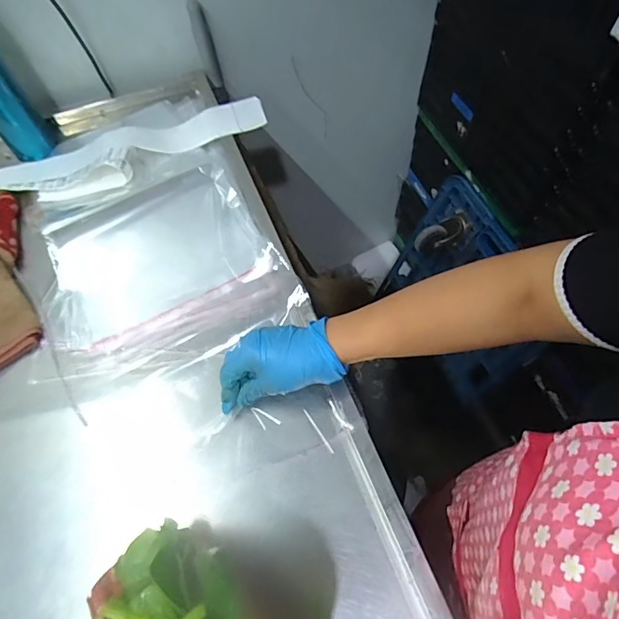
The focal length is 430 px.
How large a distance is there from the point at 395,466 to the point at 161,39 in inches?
43.19

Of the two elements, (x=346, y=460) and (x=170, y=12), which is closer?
(x=346, y=460)

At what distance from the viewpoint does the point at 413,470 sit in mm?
1180

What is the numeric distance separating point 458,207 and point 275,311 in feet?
1.970

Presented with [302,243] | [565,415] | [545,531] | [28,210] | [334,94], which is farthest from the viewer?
[302,243]

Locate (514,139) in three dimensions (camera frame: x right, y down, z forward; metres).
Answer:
(0.363, -0.301, 0.771)

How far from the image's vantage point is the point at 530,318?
0.360 meters

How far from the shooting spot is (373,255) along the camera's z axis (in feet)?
4.659

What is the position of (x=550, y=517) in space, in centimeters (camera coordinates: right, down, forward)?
(12.0, 10.3, 21.7)

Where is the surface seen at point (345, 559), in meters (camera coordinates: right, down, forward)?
(0.034, 0.236, 0.411)

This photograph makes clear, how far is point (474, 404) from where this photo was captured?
107.1cm

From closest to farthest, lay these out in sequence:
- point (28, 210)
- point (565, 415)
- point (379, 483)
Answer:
point (379, 483)
point (28, 210)
point (565, 415)

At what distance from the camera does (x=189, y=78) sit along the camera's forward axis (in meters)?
0.722

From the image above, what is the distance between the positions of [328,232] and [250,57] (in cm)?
53.8

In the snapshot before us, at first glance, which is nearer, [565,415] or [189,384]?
[189,384]

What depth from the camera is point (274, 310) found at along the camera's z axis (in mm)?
521

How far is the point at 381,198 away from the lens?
49.11 inches

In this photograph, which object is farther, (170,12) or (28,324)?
(170,12)

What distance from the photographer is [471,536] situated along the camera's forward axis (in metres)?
0.388

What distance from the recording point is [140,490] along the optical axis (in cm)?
45.4

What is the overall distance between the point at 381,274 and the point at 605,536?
1.277m

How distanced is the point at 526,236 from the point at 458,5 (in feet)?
1.376

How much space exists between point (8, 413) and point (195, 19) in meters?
0.621
